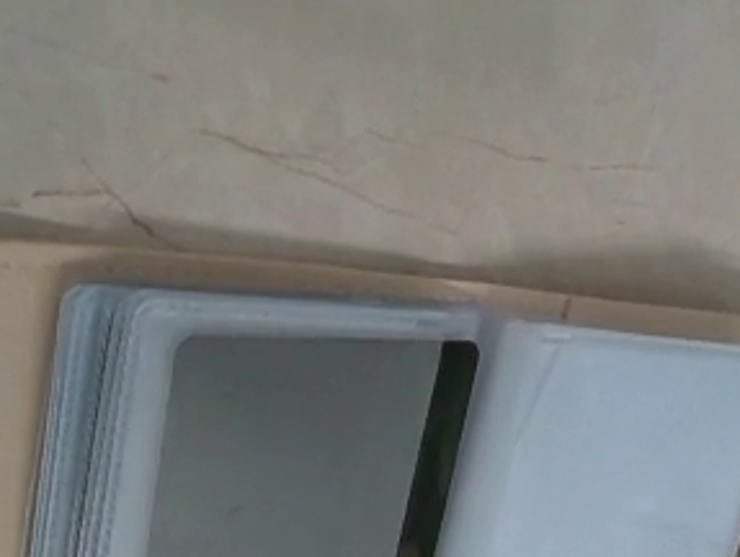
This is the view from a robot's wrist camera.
Between pixel (x=184, y=359) and pixel (x=488, y=269), the one that comes first in depth is pixel (x=184, y=359).
Of the two, pixel (x=96, y=202) and pixel (x=465, y=238), the one nearest the camera is pixel (x=96, y=202).
The camera is separated from pixel (x=558, y=390) by 173 mm.
From the lens, pixel (x=449, y=52) is about 163 mm away.
Seen from the camera, pixel (x=248, y=238) lies at a depth of 155 mm.
Pixel (x=488, y=269) and pixel (x=248, y=238) sit about 46 mm from each other.
